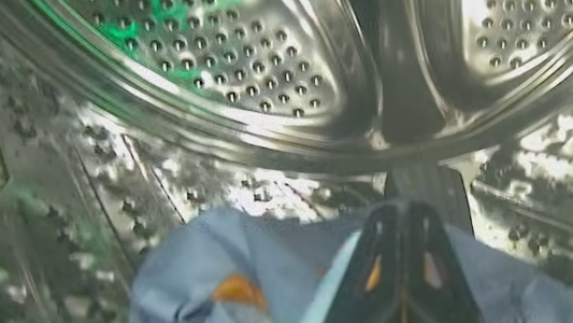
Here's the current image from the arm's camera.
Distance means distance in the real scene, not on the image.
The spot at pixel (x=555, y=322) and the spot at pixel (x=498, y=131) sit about 22 centimeters from each other.
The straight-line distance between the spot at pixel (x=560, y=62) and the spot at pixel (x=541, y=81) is 2 centimeters.
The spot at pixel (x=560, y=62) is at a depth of 32 centimeters.
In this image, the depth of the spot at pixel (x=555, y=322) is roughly 15 centimeters.
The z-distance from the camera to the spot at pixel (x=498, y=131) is 35 centimeters.
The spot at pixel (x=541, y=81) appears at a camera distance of 33 centimeters.
